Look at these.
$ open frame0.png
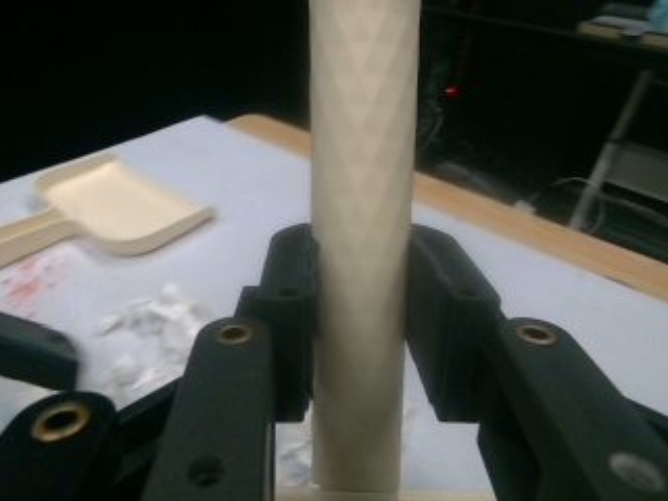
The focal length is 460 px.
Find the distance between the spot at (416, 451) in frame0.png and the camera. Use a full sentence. The depth of the spot at (416, 451) in frame0.png is 259 millimeters.
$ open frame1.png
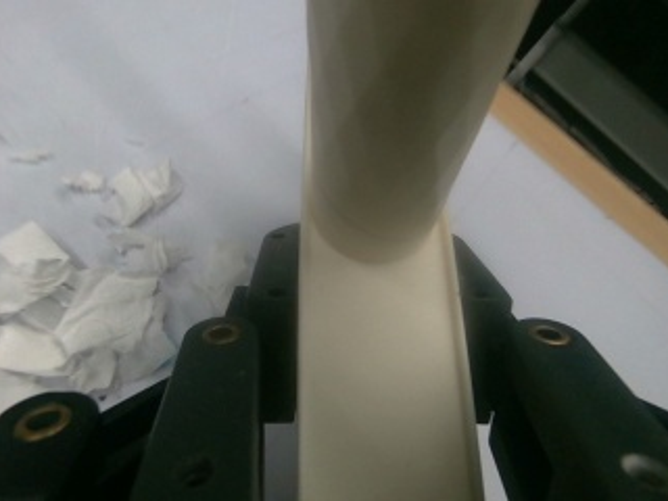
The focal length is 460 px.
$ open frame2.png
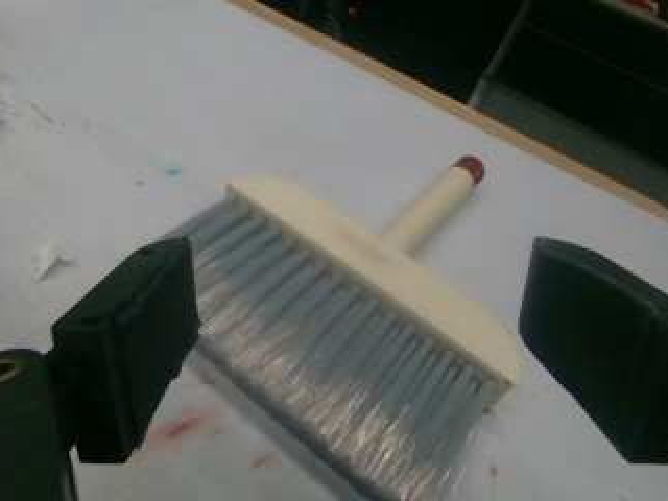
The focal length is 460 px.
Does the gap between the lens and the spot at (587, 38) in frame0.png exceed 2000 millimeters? No
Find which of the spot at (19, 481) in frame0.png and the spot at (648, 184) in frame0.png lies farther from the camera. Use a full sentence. Of the spot at (19, 481) in frame0.png and the spot at (648, 184) in frame0.png, the one with the larger depth is the spot at (648, 184) in frame0.png.
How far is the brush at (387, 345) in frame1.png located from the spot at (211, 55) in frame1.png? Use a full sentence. A string stretched from the brush at (387, 345) in frame1.png to the spot at (211, 55) in frame1.png would measure 214 millimeters.
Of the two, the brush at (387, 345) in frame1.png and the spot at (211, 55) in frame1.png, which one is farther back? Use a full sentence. Between the brush at (387, 345) in frame1.png and the spot at (211, 55) in frame1.png, the greater distance from the camera belongs to the spot at (211, 55) in frame1.png.
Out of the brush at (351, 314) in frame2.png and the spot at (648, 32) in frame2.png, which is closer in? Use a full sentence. Between the brush at (351, 314) in frame2.png and the spot at (648, 32) in frame2.png, the lens is nearest to the brush at (351, 314) in frame2.png.
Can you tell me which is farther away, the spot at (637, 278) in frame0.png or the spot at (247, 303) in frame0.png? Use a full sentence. Of the spot at (637, 278) in frame0.png and the spot at (247, 303) in frame0.png, the more distant from the viewpoint is the spot at (637, 278) in frame0.png.
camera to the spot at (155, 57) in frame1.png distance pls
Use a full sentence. Seen from the camera, the spot at (155, 57) in frame1.png lies at a depth of 222 millimeters.
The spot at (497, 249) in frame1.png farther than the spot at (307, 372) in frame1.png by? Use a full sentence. The distance from the camera to the spot at (497, 249) in frame1.png minus the distance to the spot at (307, 372) in frame1.png comes out to 175 millimeters.
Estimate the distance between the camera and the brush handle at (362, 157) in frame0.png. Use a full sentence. The brush handle at (362, 157) in frame0.png sits 89 millimeters from the camera.
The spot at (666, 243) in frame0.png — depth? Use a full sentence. Measured from the camera, the spot at (666, 243) in frame0.png is 1608 millimeters away.
